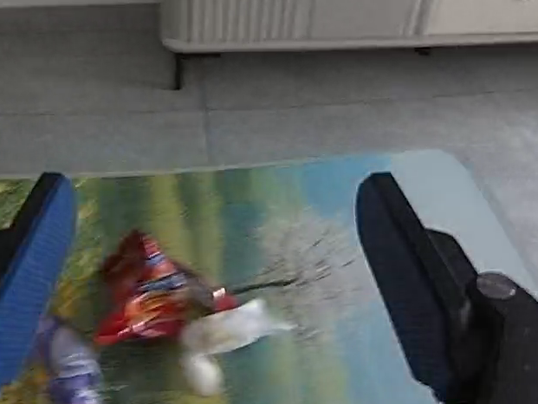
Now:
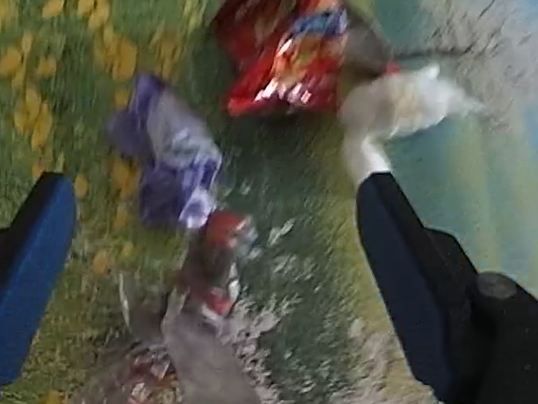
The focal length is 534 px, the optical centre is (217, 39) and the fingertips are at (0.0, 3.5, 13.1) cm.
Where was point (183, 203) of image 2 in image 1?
[72, 398]
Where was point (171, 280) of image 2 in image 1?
out of view
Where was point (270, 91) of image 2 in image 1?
[128, 329]
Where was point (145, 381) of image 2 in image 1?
out of view
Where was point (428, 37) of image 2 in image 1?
[259, 274]
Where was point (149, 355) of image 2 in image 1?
out of view
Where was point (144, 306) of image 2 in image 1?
out of view
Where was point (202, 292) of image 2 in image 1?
out of view
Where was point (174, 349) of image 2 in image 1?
out of view
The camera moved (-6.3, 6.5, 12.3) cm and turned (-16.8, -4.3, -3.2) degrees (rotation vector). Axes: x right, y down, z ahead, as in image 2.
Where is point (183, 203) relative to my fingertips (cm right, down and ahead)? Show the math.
Same point in image 1: (72, 398)
Lens distortion: too large to triangulate
Depth by eye ≈ 19.8 cm
Right of the camera ≈ -1.3 cm
Down from the camera ≈ 6.3 cm
Offset = (right, down, depth) - fingertips = (-1.3, 6.3, 19.8) - (0.0, 3.5, 13.1) = (-1.3, 2.8, 6.7) cm
Between the fingers? no
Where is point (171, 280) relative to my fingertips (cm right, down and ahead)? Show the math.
Same point in image 1: out of view, so can't triangulate
Depth by eye ≈ 18.2 cm
Right of the camera ≈ -1.7 cm
Down from the camera ≈ 8.9 cm
Offset = (right, down, depth) - fingertips = (-1.7, 8.9, 18.2) - (0.0, 3.5, 13.1) = (-1.7, 5.4, 5.1) cm
Between the fingers? no
